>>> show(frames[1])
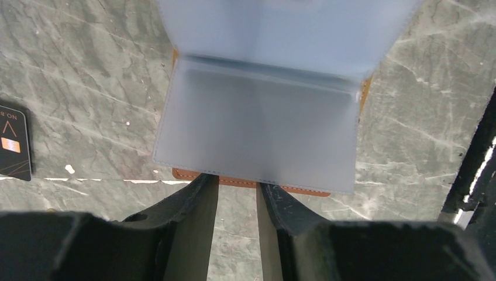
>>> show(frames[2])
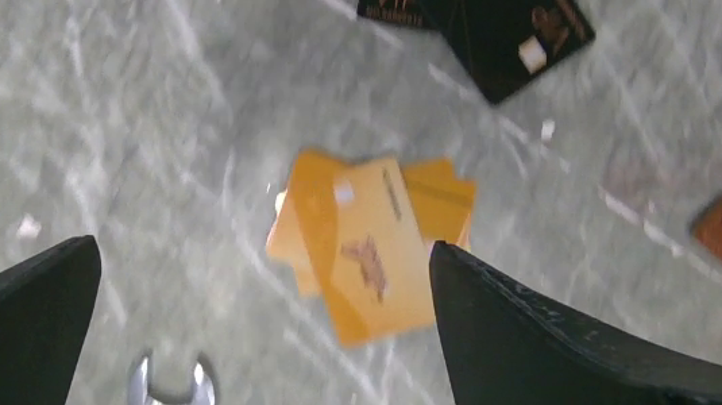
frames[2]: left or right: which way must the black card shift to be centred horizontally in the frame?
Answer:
left
